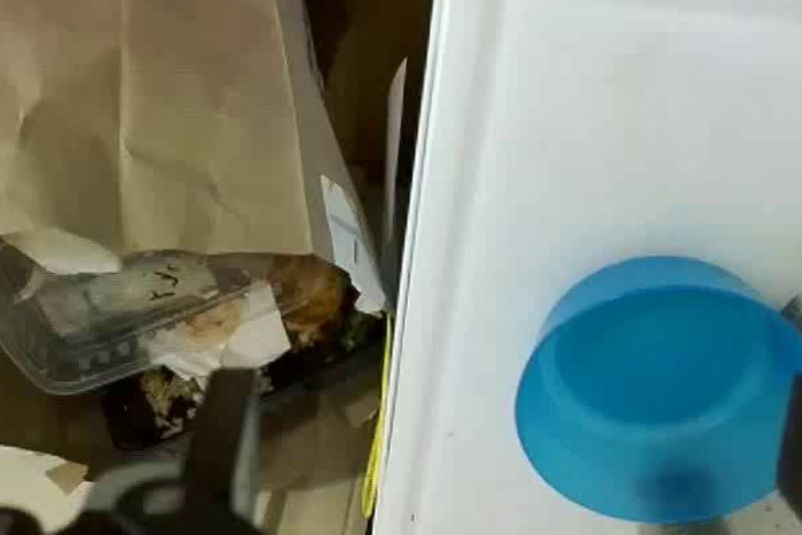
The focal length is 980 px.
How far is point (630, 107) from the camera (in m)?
0.375
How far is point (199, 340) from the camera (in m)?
0.708
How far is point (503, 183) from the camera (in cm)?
40.0
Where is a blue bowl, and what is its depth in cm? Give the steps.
Location: (666, 361)
Edge pixels: (616, 517), (709, 263)
Apparent span = sqrt((709 - 616)^2 + (517 - 263)^2) = 270 px
Real span: about 11.6 cm
Distance = focal length * real span / apparent span = 980 * 11.6 / 270 = 42.1 cm
